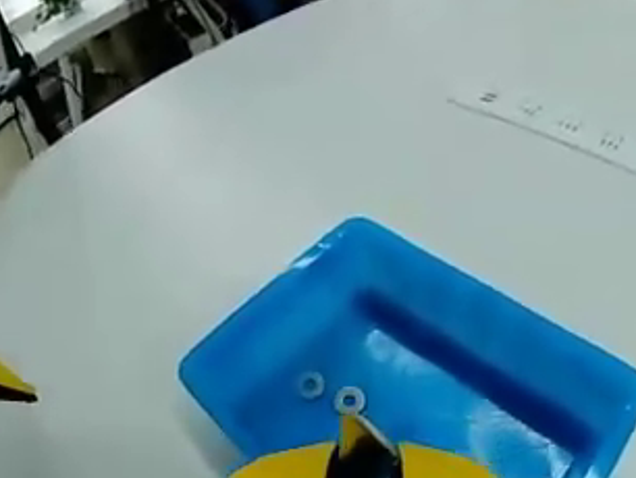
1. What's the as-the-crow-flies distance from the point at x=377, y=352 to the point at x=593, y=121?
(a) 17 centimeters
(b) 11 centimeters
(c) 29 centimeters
c
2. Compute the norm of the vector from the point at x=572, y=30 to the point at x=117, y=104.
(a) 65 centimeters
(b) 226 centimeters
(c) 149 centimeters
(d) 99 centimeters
a
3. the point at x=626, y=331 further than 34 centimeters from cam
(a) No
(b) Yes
a
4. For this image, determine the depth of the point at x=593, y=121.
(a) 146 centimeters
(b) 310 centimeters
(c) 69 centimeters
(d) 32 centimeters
d
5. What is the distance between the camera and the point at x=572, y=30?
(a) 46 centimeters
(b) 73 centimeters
a
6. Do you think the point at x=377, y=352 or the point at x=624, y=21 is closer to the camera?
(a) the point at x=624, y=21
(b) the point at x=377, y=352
b
